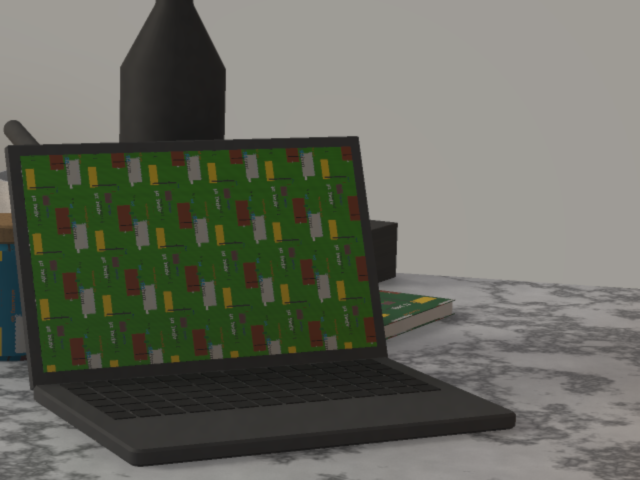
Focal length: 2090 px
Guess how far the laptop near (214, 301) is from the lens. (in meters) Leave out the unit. 1.62
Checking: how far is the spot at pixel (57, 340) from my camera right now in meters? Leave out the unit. 1.56
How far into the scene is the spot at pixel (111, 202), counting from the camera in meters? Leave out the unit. 1.60
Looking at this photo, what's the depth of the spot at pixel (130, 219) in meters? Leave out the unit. 1.61
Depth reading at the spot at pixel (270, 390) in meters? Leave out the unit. 1.55
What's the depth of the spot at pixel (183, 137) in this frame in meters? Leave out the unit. 1.70
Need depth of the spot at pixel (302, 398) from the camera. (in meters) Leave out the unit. 1.53
